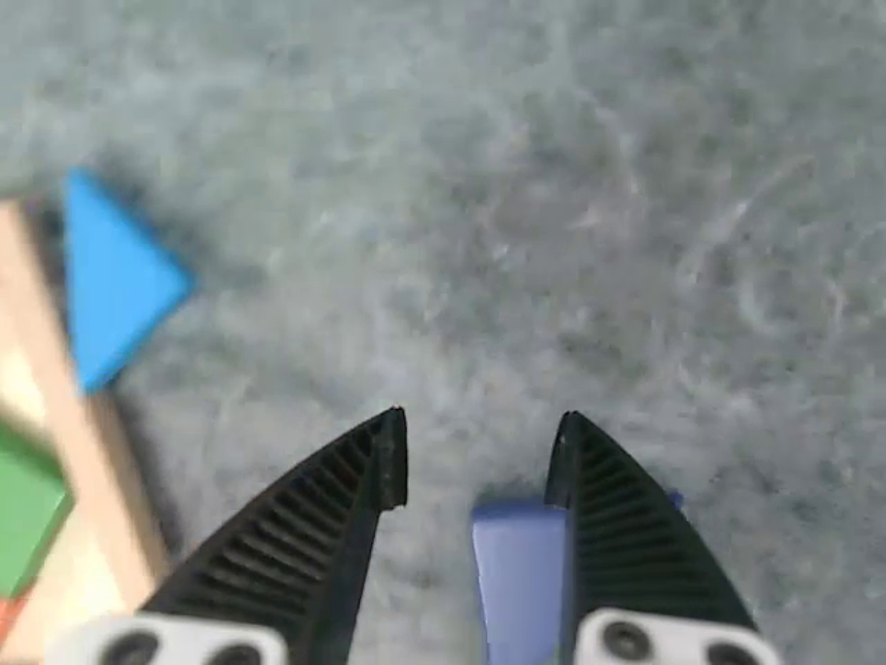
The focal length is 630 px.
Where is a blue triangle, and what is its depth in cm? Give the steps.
Pixel: (110, 276)
Opposite edges: (67, 280), (189, 277)
Size in pixels = sqrt((189 - 67)^2 + (280 - 277)^2) = 122 px
Real size ≈ 2.6 cm
Depth = focal length * real size / size in pixels = 630 * 2.6 / 122 = 13.4 cm
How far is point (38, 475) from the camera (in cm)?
14.6
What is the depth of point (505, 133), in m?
0.132
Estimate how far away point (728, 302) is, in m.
0.136
